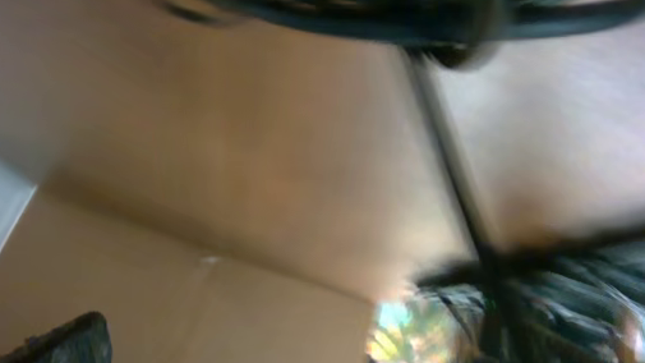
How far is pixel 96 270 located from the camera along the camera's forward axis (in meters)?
0.853

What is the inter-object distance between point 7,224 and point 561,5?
1011 millimetres

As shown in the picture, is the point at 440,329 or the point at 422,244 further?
the point at 440,329

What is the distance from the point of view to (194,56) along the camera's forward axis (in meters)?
0.252

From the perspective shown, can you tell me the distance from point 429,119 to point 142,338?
2.674 feet

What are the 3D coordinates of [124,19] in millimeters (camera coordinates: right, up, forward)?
(-115, 94, 238)

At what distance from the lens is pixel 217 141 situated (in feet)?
1.180

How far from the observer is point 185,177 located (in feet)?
1.589

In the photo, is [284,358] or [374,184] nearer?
[374,184]

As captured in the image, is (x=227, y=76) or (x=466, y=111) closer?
(x=466, y=111)

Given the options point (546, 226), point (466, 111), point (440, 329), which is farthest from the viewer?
point (440, 329)

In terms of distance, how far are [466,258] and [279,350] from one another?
56.3 cm

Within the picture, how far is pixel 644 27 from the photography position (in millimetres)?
153

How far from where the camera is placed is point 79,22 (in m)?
0.252

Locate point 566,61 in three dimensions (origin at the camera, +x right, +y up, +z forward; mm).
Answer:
(103, 50, 177)

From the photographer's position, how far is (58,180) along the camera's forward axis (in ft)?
2.426

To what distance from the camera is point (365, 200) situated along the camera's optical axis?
1.270 feet

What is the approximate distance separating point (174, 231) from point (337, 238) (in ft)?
1.532

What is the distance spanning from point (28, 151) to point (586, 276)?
710 mm

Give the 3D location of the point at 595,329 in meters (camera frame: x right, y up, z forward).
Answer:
(0.239, -0.129, 0.364)

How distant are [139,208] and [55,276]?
269 millimetres

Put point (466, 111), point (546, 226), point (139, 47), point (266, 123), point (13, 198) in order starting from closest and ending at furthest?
point (466, 111) < point (139, 47) < point (266, 123) < point (546, 226) < point (13, 198)

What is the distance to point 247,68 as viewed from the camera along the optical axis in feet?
0.811
